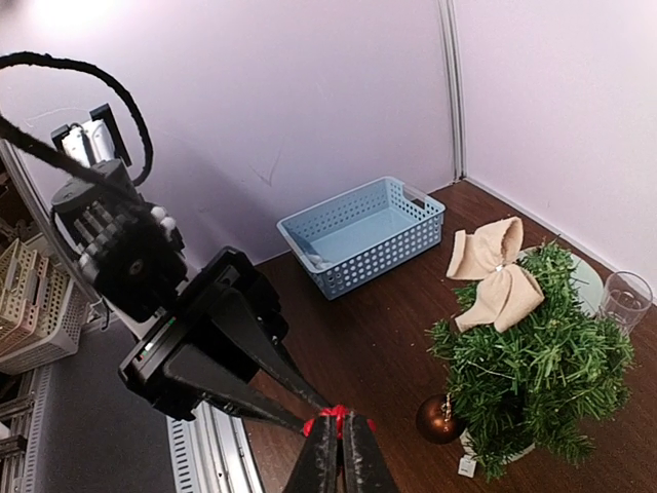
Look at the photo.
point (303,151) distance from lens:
75cm
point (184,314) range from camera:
17cm
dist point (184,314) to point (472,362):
22cm
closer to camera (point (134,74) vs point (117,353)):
Point (134,74)
